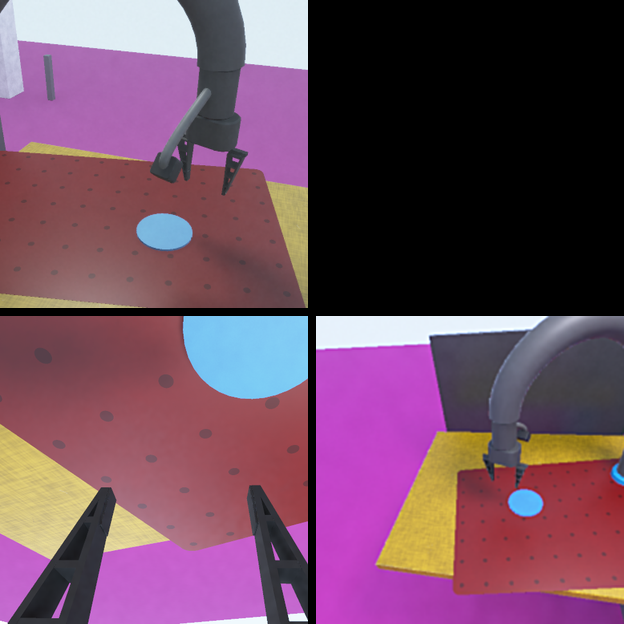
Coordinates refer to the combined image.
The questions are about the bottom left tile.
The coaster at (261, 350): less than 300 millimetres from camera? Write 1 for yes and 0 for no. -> 1
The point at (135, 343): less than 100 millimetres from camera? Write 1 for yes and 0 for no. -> 0
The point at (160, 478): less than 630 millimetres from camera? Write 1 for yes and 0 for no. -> 1
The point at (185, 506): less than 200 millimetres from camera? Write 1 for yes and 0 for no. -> 0
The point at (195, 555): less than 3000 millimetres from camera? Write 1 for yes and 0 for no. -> 1
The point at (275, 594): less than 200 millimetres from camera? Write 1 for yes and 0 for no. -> 1
